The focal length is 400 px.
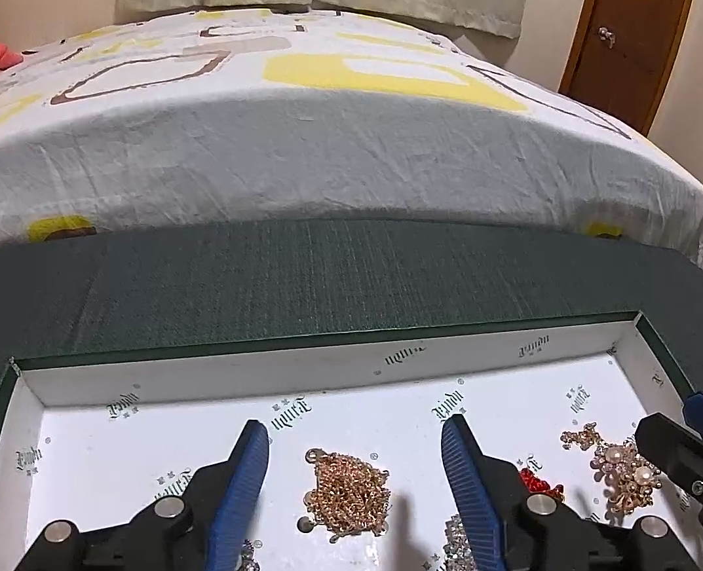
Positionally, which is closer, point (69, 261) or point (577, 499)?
point (577, 499)

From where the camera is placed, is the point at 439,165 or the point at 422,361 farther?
the point at 439,165

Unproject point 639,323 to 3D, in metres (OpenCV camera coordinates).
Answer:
(0.169, 0.018, 0.191)

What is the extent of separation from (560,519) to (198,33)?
96.7cm

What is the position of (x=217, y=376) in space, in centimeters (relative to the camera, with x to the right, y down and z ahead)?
(-5.5, 3.6, 15.5)

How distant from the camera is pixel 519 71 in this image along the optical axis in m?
1.629

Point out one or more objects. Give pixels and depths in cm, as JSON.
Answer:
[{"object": "shallow box", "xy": [325, 348], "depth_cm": 16.0}, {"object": "bed", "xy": [285, 152], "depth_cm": 31.1}]

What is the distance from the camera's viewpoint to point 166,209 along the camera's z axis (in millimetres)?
308

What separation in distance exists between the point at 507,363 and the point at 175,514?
6.73 inches

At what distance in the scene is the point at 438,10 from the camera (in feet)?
4.382

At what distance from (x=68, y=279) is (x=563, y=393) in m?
0.328

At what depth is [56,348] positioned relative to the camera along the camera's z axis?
188mm

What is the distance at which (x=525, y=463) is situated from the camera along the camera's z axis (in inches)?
6.12

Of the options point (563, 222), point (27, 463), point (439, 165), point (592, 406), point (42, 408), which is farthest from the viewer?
point (563, 222)

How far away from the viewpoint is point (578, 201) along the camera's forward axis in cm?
37.1

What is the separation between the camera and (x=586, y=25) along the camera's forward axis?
1.431 meters

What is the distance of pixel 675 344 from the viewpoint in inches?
9.81

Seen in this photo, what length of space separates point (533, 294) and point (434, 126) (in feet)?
0.530
